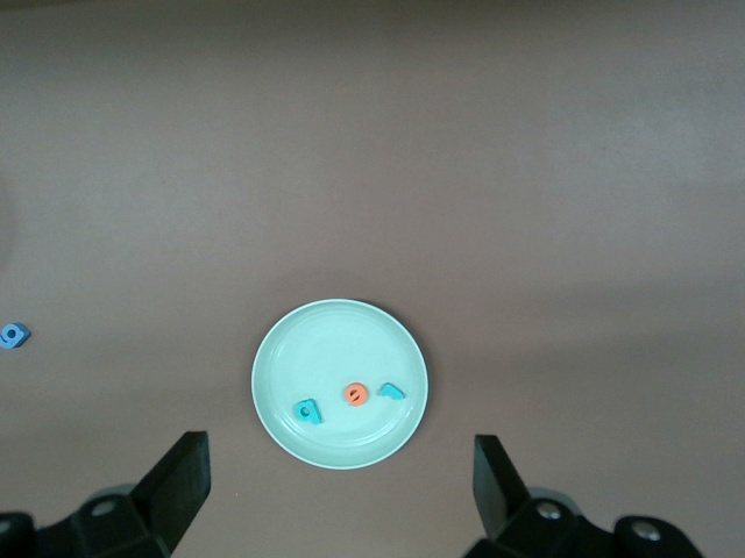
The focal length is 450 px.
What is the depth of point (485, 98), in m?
0.480
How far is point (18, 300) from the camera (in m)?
0.532
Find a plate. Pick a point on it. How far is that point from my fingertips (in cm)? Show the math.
Where the fingertips would meet: at (345, 444), depth ≈ 16.4 cm
Plate: at (332, 345), depth ≈ 51.7 cm
Ahead = object depth − fingertip depth = 51.7 − 16.4 = 35.3 cm
Right of the fingertips ≈ -3.8 cm
Down from the fingertips ≈ 1.5 cm
Distance = √(ahead² + right² + down²) = √(35.3² + (-3.8)² + 1.5²) = 35.5 cm
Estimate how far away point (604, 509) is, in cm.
53.0
